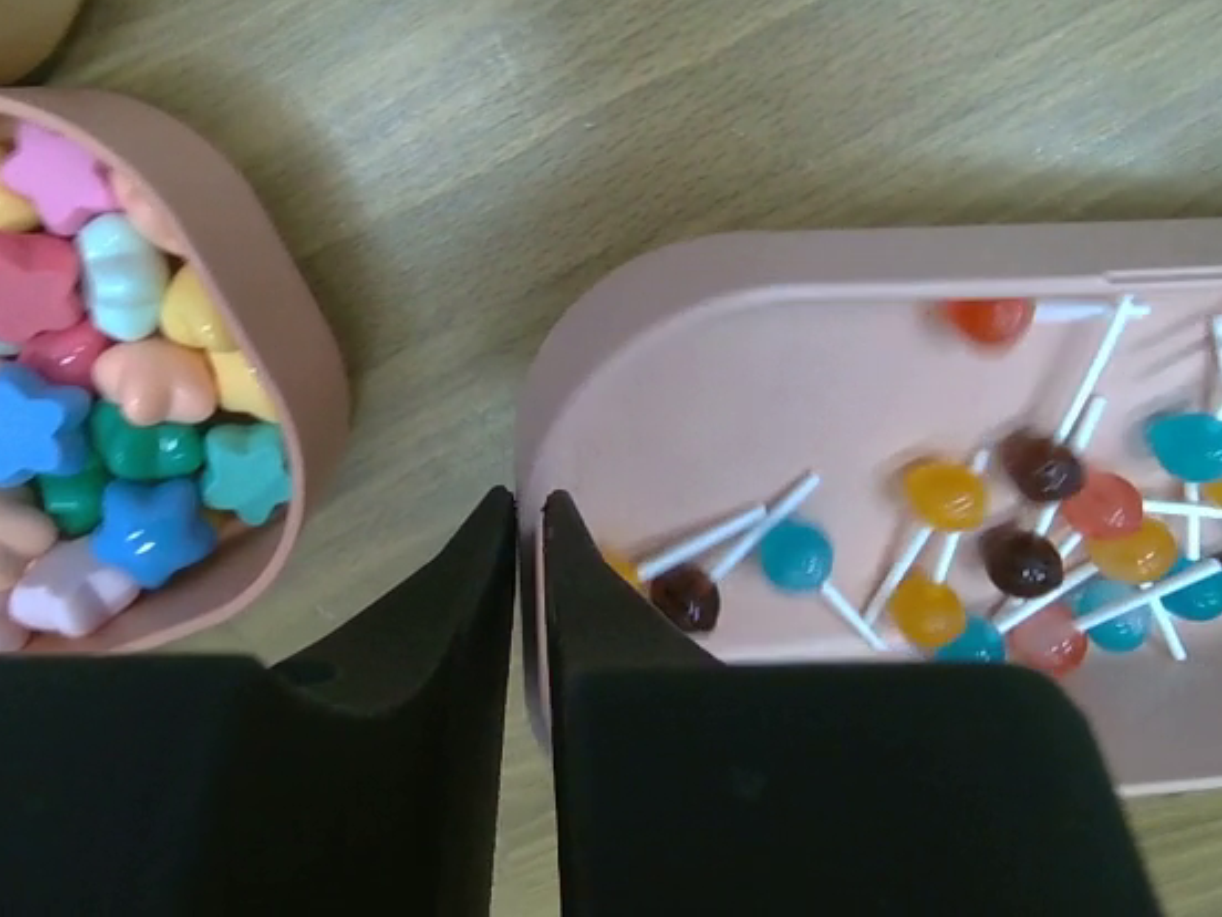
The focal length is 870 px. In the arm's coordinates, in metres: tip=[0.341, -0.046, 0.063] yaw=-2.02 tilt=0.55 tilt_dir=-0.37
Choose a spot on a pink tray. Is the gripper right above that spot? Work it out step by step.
Pink tray: pixel (731, 364)
Where the gripper would land: (526, 505)
Gap right in the image ≈ 0.037 m
Gap up in the image ≈ 0.018 m
Image right, in the arm's axes = (cos(yaw), sin(yaw)) = (cos(-2.02), sin(-2.02)) = (-0.434, -0.901)
Image up, in the arm's axes = (-sin(yaw), cos(yaw)) = (0.901, -0.434)
Move = gap right * image right + gap up * image up = 0.037 * (-0.434, -0.901) + 0.018 * (0.901, -0.434) = (0.000, -0.041) m
Target = tip + move = (0.341, -0.046) + (0.000, -0.041) = (0.341, -0.087) m
Distance to move = sqrt(0.000^2 + (-0.041)^2) = 0.041 m
Lined up (within 0.02 m)? 0.041 >= 0.02, so no
